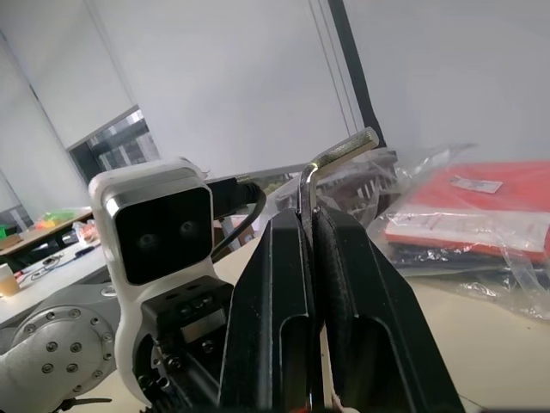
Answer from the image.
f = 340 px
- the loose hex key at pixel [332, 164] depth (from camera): 91mm
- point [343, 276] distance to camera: 65mm
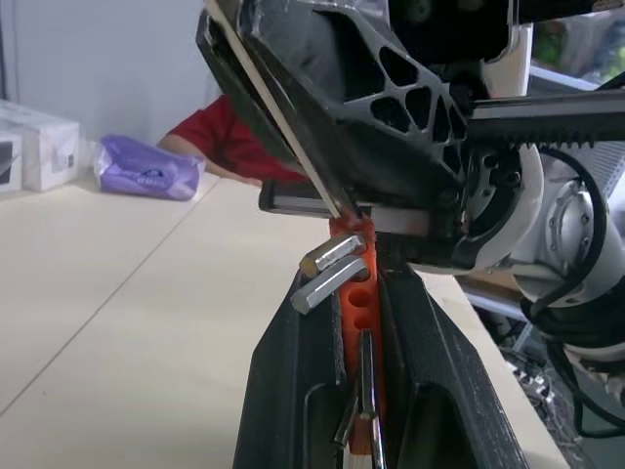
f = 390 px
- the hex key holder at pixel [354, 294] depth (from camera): 76mm
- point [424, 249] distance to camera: 111mm
